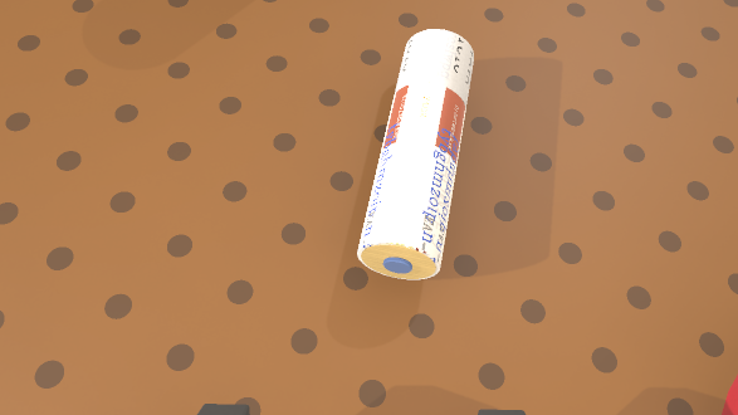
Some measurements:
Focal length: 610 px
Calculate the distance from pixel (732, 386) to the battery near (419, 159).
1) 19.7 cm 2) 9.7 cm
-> 2
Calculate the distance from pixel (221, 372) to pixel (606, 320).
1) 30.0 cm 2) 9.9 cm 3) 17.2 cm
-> 2
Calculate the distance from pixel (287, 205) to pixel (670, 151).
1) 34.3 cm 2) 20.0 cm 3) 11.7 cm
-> 3
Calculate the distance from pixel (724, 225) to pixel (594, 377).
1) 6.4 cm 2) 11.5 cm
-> 1
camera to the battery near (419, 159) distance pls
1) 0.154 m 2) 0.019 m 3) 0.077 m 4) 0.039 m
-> 1
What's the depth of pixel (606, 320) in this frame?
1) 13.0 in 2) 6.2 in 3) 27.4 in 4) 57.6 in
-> 2
